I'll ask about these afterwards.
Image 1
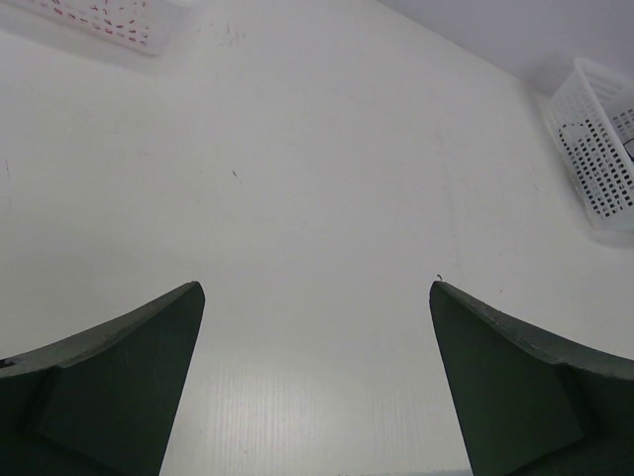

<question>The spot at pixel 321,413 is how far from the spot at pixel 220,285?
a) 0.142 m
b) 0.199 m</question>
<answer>a</answer>
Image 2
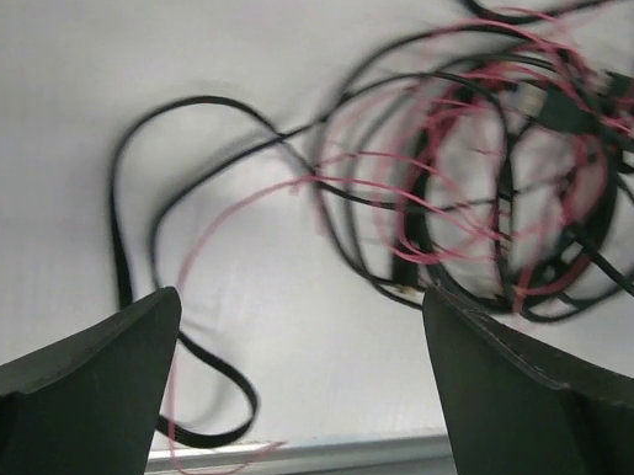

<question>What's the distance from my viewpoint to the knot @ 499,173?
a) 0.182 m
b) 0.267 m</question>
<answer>b</answer>
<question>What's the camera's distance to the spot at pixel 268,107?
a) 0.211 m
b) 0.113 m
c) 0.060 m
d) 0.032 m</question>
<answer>a</answer>
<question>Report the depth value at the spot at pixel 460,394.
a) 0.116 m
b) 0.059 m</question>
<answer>a</answer>
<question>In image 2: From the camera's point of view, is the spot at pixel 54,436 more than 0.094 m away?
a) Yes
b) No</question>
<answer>b</answer>
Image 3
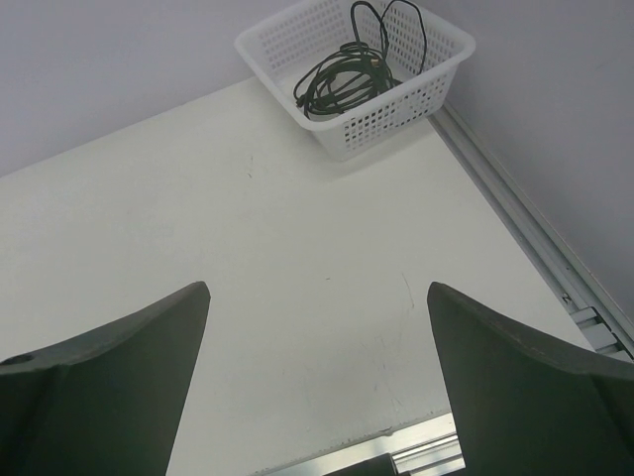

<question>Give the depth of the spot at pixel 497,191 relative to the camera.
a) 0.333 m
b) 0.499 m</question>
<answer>b</answer>
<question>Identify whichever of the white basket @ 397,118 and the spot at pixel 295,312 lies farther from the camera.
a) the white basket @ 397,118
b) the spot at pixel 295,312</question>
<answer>a</answer>
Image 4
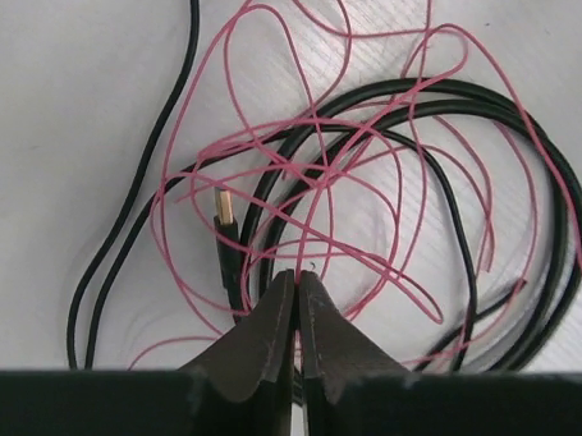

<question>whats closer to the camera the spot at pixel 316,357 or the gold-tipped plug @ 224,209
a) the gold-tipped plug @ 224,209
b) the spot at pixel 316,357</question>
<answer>b</answer>
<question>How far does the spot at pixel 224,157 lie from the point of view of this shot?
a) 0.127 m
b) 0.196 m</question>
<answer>b</answer>
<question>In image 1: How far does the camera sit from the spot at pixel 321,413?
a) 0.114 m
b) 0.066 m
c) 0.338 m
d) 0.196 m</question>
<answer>c</answer>
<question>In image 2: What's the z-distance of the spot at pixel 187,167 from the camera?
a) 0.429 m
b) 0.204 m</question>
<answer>b</answer>
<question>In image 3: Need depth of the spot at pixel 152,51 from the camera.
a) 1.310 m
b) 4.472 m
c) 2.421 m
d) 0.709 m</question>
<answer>d</answer>
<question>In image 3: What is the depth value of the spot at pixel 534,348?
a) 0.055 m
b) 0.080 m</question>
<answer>b</answer>
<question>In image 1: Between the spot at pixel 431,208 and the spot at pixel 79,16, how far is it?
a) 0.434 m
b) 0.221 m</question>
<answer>a</answer>
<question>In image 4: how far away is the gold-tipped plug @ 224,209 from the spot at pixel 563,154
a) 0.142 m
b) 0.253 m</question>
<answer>a</answer>
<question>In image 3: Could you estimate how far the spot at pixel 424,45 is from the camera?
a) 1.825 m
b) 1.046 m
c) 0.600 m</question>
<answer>c</answer>
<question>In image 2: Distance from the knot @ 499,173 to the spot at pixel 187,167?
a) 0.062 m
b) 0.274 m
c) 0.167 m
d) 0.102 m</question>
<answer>c</answer>
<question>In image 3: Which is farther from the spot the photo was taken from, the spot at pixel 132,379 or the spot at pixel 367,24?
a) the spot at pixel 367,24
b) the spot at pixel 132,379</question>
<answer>a</answer>
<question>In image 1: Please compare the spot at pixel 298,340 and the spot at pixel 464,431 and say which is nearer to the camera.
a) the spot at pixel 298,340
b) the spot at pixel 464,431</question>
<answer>b</answer>
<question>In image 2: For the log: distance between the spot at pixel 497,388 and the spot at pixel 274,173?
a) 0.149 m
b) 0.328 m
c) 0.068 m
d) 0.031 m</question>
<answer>a</answer>
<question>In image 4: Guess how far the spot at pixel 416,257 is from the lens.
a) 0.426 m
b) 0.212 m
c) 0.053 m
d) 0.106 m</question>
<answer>b</answer>
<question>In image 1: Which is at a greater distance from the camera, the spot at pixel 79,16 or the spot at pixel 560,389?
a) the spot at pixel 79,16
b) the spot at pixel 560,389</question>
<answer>a</answer>
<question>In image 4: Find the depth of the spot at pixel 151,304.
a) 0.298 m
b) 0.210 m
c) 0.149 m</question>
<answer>b</answer>
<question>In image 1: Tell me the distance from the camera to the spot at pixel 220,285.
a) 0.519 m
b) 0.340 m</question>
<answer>b</answer>
